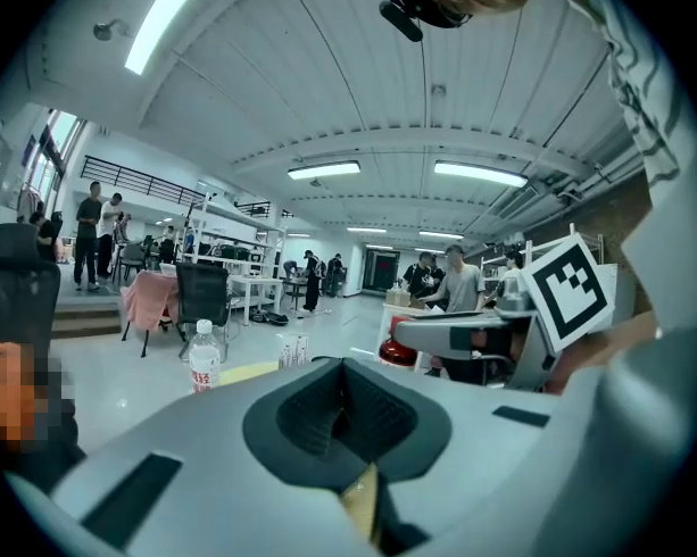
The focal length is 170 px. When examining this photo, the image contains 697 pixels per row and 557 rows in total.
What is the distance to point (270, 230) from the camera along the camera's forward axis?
3.578 meters

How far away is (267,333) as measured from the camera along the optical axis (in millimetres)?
2314

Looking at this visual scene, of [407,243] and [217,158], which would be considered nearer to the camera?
[217,158]

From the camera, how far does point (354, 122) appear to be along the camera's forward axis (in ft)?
5.220

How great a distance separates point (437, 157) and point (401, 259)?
3180mm

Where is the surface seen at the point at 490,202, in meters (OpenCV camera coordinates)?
(2.822, -1.478, 2.683)

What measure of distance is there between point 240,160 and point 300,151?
4.613 ft

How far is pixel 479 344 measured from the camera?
0.384 ft

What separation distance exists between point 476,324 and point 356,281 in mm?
4961

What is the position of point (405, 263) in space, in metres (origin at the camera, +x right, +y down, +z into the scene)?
(1.663, -0.446, 4.879)

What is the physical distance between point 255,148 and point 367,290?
4.422m

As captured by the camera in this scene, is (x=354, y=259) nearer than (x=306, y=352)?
No

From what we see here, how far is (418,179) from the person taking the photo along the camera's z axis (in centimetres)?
258.2

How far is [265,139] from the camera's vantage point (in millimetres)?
1921

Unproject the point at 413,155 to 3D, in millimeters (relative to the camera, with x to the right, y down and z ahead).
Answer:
(926, -1734, 2029)

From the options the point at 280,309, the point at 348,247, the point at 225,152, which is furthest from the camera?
the point at 348,247

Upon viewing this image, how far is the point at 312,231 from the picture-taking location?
5.001 m

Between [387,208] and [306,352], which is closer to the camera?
[306,352]

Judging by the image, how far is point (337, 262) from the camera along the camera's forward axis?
457.8 cm

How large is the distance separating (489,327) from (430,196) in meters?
3.737

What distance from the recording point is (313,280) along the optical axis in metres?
3.751

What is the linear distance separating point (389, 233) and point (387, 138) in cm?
323.9

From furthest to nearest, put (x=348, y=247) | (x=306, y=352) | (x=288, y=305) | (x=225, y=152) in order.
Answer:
(x=348, y=247) > (x=288, y=305) > (x=225, y=152) > (x=306, y=352)
